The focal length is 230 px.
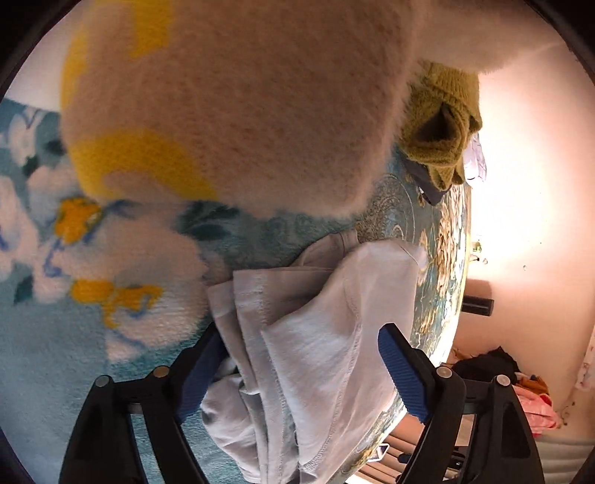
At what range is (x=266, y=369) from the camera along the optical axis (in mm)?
107

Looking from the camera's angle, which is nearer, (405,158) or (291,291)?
(291,291)

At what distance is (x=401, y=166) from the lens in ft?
0.709

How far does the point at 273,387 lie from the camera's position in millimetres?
109

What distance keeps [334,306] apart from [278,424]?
8.0 centimetres

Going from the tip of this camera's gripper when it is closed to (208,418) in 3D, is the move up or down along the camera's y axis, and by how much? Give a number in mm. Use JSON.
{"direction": "down", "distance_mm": 55}

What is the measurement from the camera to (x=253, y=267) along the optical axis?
0.383 ft

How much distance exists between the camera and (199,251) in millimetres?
97

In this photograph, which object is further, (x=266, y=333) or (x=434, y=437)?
(x=266, y=333)

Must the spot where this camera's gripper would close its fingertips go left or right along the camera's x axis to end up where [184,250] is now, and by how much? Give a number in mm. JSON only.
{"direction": "left", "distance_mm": 51}

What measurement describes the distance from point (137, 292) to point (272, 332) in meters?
0.065

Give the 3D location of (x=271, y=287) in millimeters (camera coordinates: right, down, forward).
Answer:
(-15, 13, 111)

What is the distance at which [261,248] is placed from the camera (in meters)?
0.118

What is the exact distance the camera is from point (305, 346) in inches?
4.42

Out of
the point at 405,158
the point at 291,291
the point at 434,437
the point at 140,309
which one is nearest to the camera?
the point at 434,437

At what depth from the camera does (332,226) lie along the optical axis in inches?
5.98

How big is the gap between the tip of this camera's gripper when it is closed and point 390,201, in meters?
0.149

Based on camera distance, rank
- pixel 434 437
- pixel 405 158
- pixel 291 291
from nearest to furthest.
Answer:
pixel 434 437 → pixel 291 291 → pixel 405 158

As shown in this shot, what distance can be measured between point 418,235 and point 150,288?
0.951 ft

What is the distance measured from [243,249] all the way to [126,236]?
0.057 metres

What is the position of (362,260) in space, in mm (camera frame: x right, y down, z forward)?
(39, 0, 144)

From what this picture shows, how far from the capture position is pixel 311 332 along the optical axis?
0.370 ft

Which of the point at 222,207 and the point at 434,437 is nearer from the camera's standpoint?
the point at 434,437

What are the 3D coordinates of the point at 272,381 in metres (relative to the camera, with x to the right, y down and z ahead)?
(-0.015, 0.064, 0.109)

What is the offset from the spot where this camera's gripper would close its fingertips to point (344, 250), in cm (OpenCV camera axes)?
(2.9, -4.2, 2.1)

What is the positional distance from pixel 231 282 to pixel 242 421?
8.5 cm
